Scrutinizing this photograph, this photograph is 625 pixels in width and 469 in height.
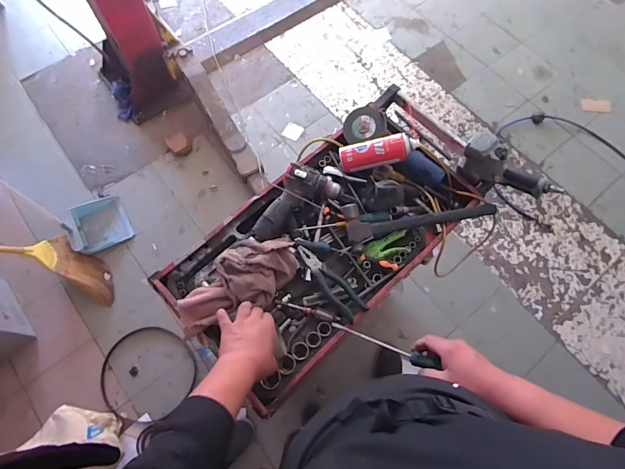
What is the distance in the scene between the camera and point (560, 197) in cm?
181.6

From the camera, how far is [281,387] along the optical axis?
750 millimetres

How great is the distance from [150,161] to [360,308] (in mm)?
1519

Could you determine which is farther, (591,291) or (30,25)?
(30,25)

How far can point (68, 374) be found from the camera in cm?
154.0

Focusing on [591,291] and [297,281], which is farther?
[591,291]

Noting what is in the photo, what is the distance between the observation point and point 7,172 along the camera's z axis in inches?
70.75

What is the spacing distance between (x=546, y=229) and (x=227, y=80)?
5.921ft

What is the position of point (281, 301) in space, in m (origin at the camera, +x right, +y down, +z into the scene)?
(-0.068, 0.148, 0.824)

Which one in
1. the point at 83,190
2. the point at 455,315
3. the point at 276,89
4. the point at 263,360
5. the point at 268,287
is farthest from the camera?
the point at 276,89

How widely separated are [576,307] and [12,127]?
9.228 ft

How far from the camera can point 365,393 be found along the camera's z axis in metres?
0.446

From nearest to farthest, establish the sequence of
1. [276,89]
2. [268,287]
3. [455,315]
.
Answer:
[268,287] → [455,315] → [276,89]

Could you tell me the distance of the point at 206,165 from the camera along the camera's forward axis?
72.44 inches

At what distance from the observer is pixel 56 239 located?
1.596 meters

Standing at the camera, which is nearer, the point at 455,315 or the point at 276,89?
the point at 455,315

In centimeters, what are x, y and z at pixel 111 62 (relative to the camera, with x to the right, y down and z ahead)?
(-101.0, -86.7, 187.7)

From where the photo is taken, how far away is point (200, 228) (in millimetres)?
1734

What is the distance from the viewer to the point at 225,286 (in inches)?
30.38

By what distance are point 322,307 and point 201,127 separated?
1.418 metres

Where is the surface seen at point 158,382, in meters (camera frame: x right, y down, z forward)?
(-0.612, 0.585, 1.480)

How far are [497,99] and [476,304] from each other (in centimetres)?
117.2

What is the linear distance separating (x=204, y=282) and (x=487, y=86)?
1945 millimetres
